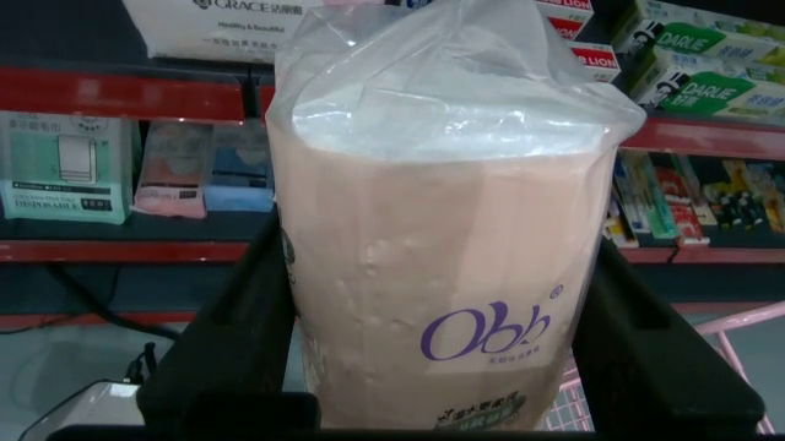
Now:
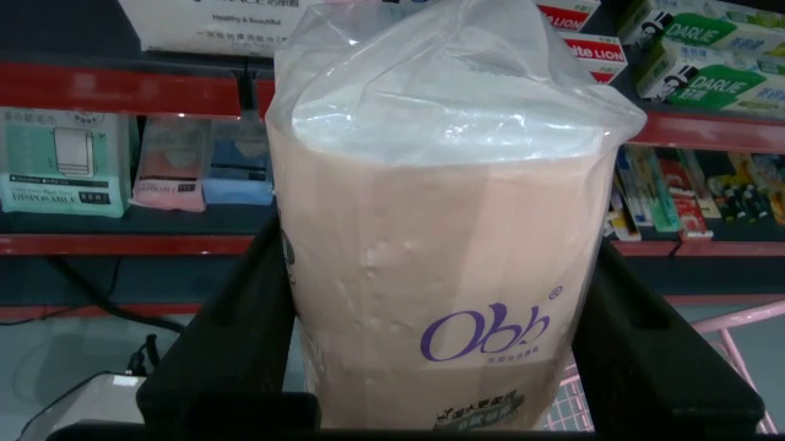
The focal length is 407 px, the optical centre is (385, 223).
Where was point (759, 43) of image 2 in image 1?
[748, 51]
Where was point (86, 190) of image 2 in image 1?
[88, 197]
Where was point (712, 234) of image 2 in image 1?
[708, 241]
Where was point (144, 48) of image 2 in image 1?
[150, 55]
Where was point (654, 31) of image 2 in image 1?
[646, 39]
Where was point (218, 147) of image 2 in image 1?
[220, 155]
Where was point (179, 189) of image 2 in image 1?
[181, 196]
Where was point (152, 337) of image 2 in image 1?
[151, 345]
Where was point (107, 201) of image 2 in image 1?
[109, 208]
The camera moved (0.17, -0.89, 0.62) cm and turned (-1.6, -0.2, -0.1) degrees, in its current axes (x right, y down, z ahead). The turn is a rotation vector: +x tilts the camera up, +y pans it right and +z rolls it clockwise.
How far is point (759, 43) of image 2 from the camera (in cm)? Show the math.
Same point in image 1: (748, 51)
Lens distortion: small
With the camera's turn undone = (748, 51) rotated by (1.6, 0.2, 0.1) degrees = (755, 38)
Parallax in y = 38 − 43 = -5 px, too small to triangulate
Estimated depth ≈ 48.2 cm
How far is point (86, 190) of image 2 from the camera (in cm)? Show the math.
Same point in image 1: (88, 197)
Lens distortion: small
With the camera's turn undone = (88, 197) rotated by (1.6, 0.2, 0.1) degrees = (90, 185)
Parallax in y = 185 − 190 = -5 px, too small to triangulate
Estimated depth ≈ 68.7 cm
